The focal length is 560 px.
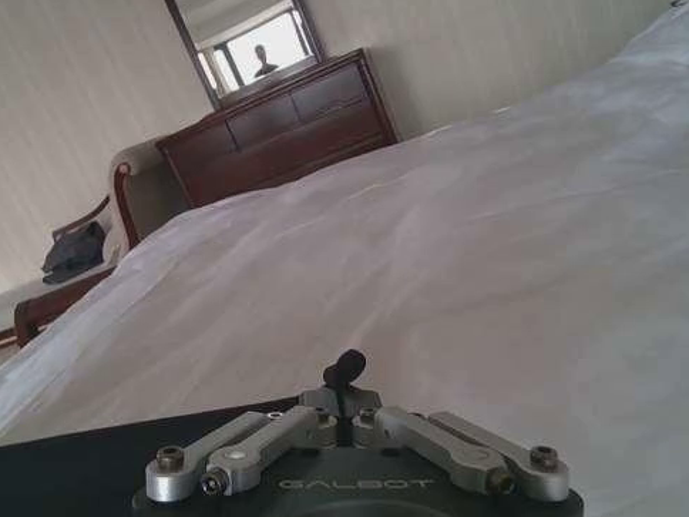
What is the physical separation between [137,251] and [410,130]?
88.85 inches

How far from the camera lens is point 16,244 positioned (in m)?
3.739

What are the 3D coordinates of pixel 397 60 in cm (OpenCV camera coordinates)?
(29.0, -108.7, 310.3)

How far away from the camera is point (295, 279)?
603 millimetres

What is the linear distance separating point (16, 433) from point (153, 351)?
0.146 meters

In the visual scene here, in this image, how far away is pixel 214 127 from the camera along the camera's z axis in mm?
2831

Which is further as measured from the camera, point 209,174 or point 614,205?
point 209,174

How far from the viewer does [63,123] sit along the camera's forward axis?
3.409 meters

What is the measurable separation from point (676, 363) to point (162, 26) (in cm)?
340.8

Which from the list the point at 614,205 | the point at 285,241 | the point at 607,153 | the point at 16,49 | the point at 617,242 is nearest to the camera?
the point at 617,242

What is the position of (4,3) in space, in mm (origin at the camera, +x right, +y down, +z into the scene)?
(-2010, -1513, 3187)

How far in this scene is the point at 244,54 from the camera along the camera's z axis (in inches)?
123.08

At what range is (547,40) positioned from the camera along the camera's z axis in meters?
2.994

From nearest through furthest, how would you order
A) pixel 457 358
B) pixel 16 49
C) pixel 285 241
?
pixel 457 358 < pixel 285 241 < pixel 16 49

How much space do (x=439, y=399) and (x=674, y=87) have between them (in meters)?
0.604

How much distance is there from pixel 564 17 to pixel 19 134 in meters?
3.294

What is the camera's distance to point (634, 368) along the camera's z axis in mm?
288

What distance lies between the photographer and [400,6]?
3.010 metres

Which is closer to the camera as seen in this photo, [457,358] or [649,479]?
[649,479]

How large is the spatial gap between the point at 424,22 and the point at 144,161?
1.652 metres

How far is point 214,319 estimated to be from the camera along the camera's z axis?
1.931 feet

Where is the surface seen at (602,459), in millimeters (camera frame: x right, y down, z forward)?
(112, 87, 245)
